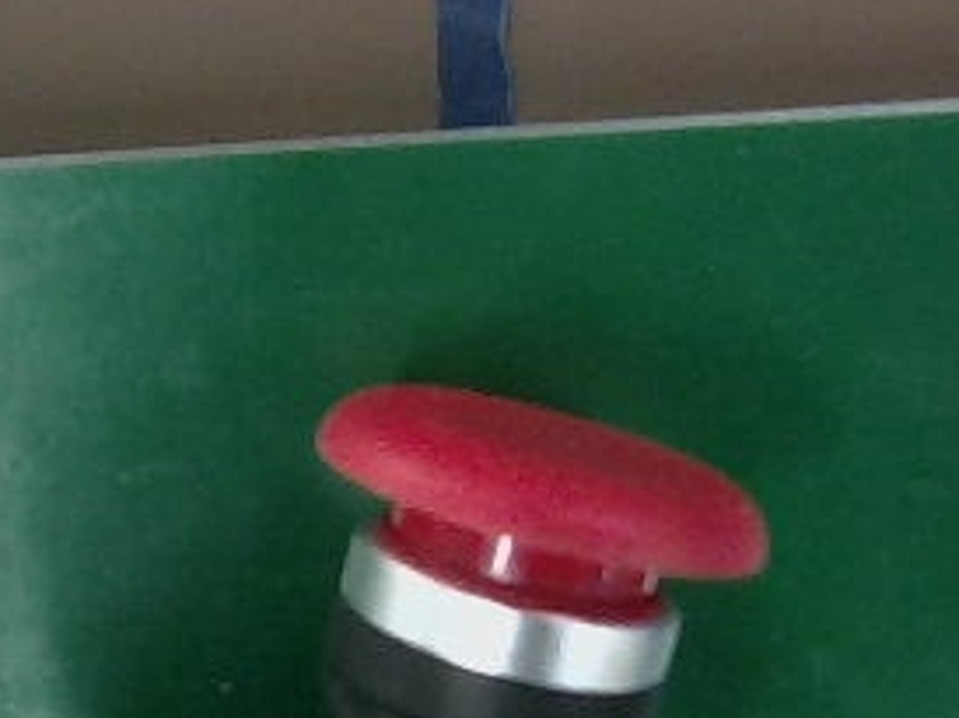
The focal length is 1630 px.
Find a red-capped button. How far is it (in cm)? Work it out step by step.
Position in the image: (516, 495)
Opposite edges: (320, 442), (757, 567)
Size in pixels = √((757 - 320)² + (567 - 442)²) = 455 px
Real size ≈ 4.3 cm
Depth = focal length · real size / size in pixels = 1630 · 4.3 / 455 = 15.4 cm
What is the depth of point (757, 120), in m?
0.158
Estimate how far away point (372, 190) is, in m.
0.159
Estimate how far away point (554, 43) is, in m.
0.223
